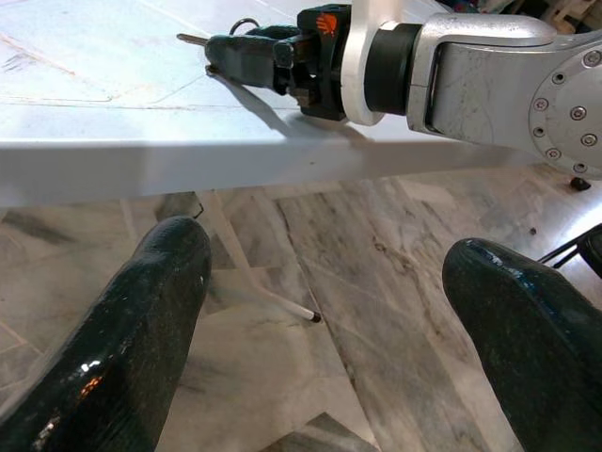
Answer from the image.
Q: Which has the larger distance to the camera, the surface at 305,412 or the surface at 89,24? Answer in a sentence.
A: I think the surface at 305,412.
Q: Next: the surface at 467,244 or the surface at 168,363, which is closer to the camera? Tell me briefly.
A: Going with the surface at 168,363.
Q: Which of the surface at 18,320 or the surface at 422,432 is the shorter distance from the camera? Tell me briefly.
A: The surface at 18,320.
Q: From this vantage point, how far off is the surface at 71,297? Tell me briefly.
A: Depth: 33.3 in.
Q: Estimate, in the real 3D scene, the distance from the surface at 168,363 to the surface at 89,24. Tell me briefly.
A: Just about 10.2 in.
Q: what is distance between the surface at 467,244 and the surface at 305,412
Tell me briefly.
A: About 35.2 in apart.
